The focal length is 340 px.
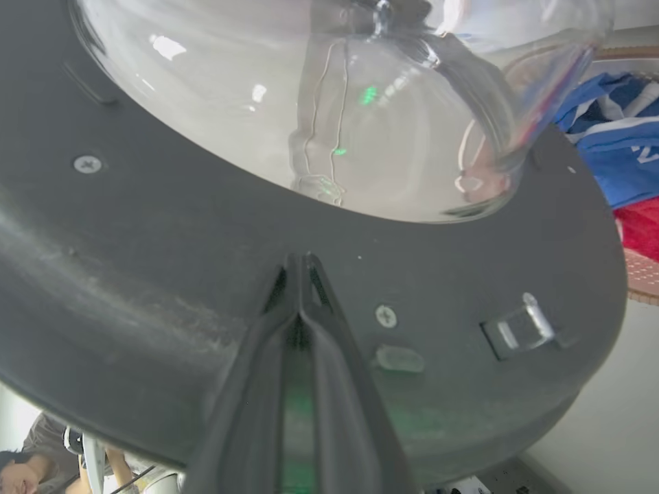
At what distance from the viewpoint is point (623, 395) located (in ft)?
1.625

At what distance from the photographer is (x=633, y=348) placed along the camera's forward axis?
0.486 meters

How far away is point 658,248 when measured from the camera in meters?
0.381

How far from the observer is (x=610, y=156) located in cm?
40.8

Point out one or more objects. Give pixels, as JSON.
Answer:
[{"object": "metal latch", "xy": [519, 330]}]

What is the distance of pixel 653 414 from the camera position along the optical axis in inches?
18.33

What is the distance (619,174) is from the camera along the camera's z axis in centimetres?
39.4

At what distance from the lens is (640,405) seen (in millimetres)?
477
